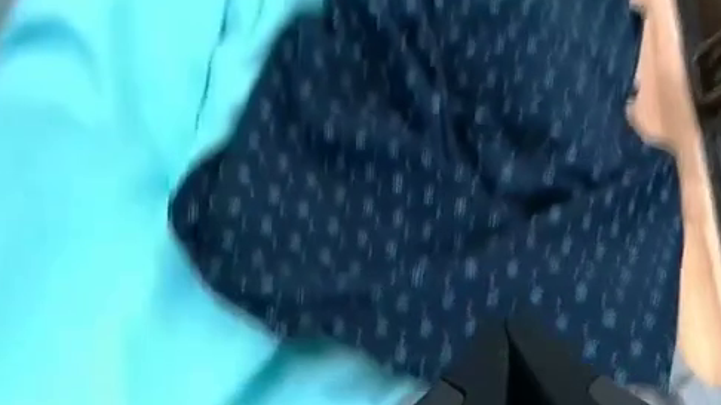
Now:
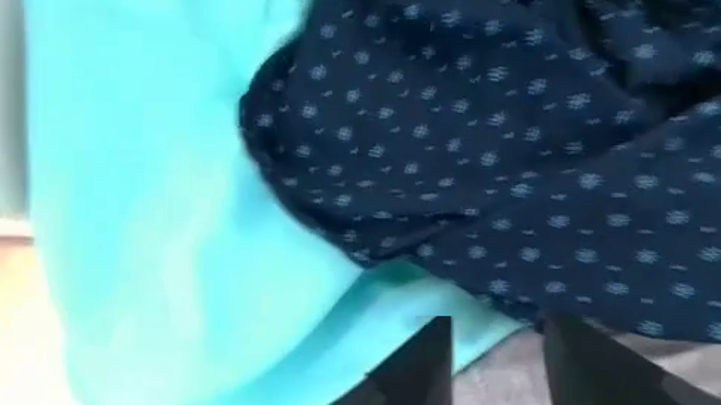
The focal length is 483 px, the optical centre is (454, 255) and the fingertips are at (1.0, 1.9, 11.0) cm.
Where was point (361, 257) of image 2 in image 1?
[280, 332]
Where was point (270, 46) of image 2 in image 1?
[198, 153]
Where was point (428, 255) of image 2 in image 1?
[340, 328]
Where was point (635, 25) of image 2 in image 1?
[500, 152]
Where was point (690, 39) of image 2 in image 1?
[539, 165]
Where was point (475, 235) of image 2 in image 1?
[379, 311]
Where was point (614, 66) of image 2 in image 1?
[485, 181]
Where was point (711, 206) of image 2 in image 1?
[560, 287]
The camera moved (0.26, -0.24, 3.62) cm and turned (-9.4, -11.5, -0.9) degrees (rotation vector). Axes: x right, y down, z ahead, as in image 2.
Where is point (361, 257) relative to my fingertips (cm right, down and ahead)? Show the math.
In image 1: (280, 332)
Lens distortion: small
With the camera's turn undone = (280, 332) rotated by (9.4, 11.5, 0.9) degrees = (384, 248)
Parallax in x = 384 - 361 = 23 px
Pixels from centre = 384 - 454 = -70 px
Depth = (focal length * move right - pixels from centre * move ahead) / parallax = (483 * 0.26 - (-70) * 3.62) / 23 = (125.58 - (-253.4)) / 23 = 378.98 / 23 = 16.5 cm
Right of the camera = (x - centre x) * depth / focal length = (361 - 454) * 16.5 / 483 = -3.2 cm
Down from the camera = (y - centre y) * depth / focal length = (257 - 255) * 16.5 / 483 = 0.1 cm
Offset = (right, down, depth) - fingertips = (-3.2, 0.1, 16.5) - (1.0, 1.9, 11.0) = (-4.2, -1.8, 5.5) cm
Would closing now pinch that exact spot? no
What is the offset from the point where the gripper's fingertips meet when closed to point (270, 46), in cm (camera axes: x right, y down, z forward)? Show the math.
In image 1: (198, 153)
Lens distortion: small
With the camera's turn undone = (198, 153) rotated by (9.4, 11.5, 0.9) degrees = (305, 75)
Parallax in x = 305 - 270 = 35 px
Pixels from centre = 305 - 454 = -149 px
Depth = (focal length * move right - pixels from centre * move ahead) / parallax = (483 * 0.26 - (-149) * 3.62) / 35 = (125.58 - (-539.38)) / 35 = 664.96 / 35 = 19.0 cm
Right of the camera = (x - centre x) * depth / focal length = (270 - 454) * 19.0 / 483 = -7.2 cm
Down from the camera = (y - centre y) * depth / focal length = (46 - 255) * 19.0 / 483 = -8.2 cm
Offset = (right, down, depth) - fingertips = (-7.2, -8.2, 19.0) - (1.0, 1.9, 11.0) = (-8.2, -10.1, 8.0) cm
Would closing now pinch that exact spot? no
